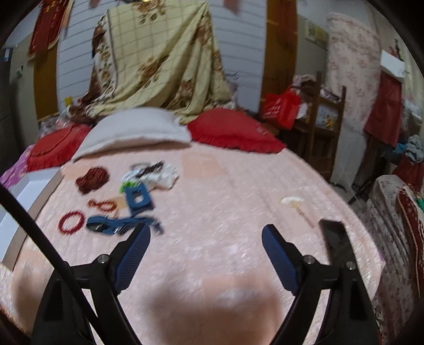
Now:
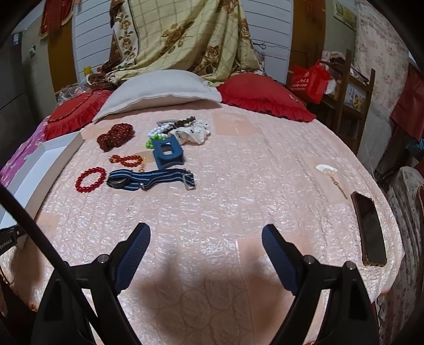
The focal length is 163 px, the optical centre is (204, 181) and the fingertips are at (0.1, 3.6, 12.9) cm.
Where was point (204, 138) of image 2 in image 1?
[171, 183]
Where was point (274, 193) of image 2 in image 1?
[235, 234]
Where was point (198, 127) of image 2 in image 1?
[166, 173]
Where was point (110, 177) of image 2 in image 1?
[89, 222]
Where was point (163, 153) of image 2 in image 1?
[134, 200]
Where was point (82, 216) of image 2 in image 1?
[66, 256]
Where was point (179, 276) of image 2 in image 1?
[152, 309]
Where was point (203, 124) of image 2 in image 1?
[171, 169]
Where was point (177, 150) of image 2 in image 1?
[146, 198]
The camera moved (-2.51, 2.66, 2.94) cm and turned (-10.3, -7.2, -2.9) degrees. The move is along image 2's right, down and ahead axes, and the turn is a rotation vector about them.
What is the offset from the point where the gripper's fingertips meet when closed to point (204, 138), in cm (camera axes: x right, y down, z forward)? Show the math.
Same point in image 1: (171, 183)
Lens distortion: too large to triangulate
Depth ≈ 32.7 cm
Right of the camera ≈ -0.1 cm
Down from the camera ≈ -8.8 cm
Offset = (right, down, depth) − fingertips = (-0.1, -8.8, 32.7) − (0.1, 3.6, 12.9) = (-0.2, -12.4, 19.8) cm
Is that point where the fingertips would close? no
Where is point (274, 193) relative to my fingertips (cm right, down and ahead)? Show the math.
Same point in image 1: (235, 234)
Lens distortion: too large to triangulate
Depth ≈ 23.6 cm
Right of the camera ≈ 10.8 cm
Down from the camera ≈ 1.9 cm
Offset = (right, down, depth) − fingertips = (10.8, 1.9, 23.6) − (0.1, 3.6, 12.9) = (10.7, -1.7, 10.7) cm
Is that point where the fingertips would close? no
